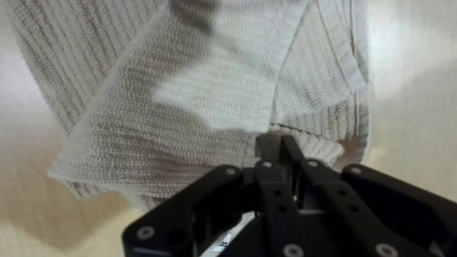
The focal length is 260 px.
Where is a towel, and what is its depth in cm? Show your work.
Position in the image: (193, 107)
Endpoints: (48, 105), (368, 105)
Apparent size = 368 - 48 = 320 px
True size ≈ 23.0 cm
Depth = focal length * true size / apparent size = 260 * 23.0 / 320 = 18.7 cm
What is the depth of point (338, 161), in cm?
20.6
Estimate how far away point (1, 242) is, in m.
0.225
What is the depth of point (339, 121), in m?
0.195
